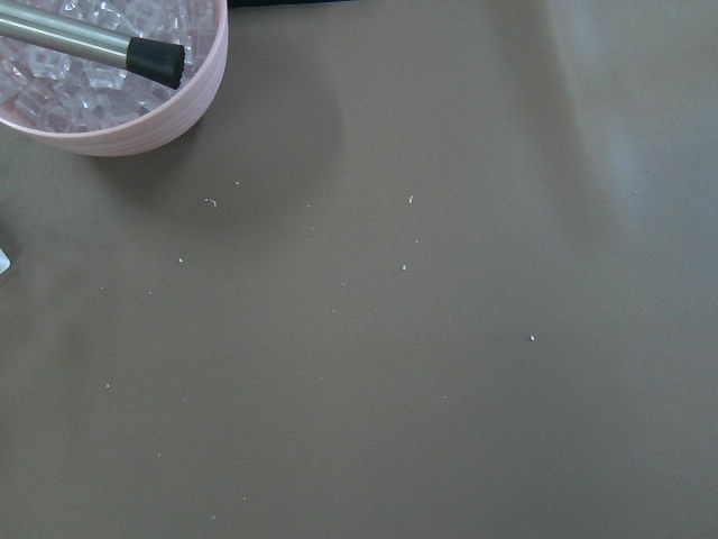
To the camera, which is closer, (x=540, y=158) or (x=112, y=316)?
(x=112, y=316)

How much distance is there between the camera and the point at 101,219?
1.412 ft

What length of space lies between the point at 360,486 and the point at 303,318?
132 millimetres

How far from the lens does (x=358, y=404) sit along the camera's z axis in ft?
1.300

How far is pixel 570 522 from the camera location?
1.237 feet

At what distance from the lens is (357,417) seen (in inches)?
15.50

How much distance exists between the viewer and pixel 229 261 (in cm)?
42.3

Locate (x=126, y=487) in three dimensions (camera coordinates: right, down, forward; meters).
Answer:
(-0.170, 0.157, 0.379)

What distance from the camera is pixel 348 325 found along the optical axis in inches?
16.19

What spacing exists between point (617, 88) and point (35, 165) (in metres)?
0.512

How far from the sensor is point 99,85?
1.318 feet

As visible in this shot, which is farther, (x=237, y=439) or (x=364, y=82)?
(x=364, y=82)

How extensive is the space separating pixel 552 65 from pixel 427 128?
132 millimetres

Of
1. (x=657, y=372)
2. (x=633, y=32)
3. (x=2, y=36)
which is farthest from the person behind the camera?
(x=633, y=32)

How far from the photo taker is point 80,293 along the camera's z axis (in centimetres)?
41.5

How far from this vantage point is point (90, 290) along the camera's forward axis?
0.416m

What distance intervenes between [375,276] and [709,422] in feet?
0.913

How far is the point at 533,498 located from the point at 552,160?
27.3 centimetres

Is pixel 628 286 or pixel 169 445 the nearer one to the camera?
pixel 169 445

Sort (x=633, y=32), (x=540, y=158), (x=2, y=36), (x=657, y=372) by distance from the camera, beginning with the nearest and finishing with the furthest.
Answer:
1. (x=2, y=36)
2. (x=657, y=372)
3. (x=540, y=158)
4. (x=633, y=32)

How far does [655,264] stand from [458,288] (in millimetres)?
164

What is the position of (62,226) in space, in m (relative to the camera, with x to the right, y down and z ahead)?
(-0.244, -0.038, 0.429)

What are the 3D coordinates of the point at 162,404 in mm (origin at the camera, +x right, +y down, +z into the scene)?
(-149, 100, 394)
